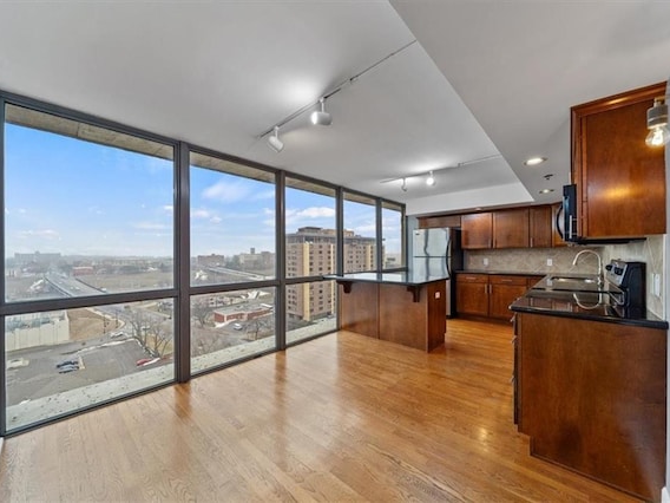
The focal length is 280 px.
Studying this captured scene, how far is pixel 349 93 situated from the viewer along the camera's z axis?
6.72 ft

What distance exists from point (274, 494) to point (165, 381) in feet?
6.31

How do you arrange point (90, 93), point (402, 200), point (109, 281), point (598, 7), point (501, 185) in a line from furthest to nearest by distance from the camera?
point (402, 200) > point (501, 185) > point (109, 281) > point (90, 93) > point (598, 7)

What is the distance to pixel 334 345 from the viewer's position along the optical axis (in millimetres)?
4015

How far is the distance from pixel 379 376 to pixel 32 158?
11.6 feet

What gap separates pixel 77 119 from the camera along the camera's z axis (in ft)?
8.16

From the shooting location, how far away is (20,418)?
7.52 ft

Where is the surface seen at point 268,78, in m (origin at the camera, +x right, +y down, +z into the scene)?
(-0.43, -1.14, 1.90)

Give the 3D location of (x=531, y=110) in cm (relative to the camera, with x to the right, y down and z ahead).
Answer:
(122, -87, 168)

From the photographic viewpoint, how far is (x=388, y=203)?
19.7 ft

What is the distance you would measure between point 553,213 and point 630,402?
13.3 feet

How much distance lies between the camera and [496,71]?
1.32m

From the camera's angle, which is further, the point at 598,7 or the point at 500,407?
the point at 500,407

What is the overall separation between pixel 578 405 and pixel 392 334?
2560mm

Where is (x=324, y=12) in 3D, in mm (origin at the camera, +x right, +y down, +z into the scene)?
(-39, -1127, 1346)

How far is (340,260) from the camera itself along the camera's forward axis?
489 cm

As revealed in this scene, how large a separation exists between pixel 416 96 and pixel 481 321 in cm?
443

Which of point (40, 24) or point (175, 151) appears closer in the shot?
point (40, 24)

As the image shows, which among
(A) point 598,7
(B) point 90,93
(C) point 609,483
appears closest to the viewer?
(A) point 598,7

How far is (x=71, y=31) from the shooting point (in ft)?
5.15

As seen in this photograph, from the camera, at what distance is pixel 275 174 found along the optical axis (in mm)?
3935

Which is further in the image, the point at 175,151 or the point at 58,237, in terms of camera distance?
the point at 175,151

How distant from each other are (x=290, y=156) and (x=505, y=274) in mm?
4178
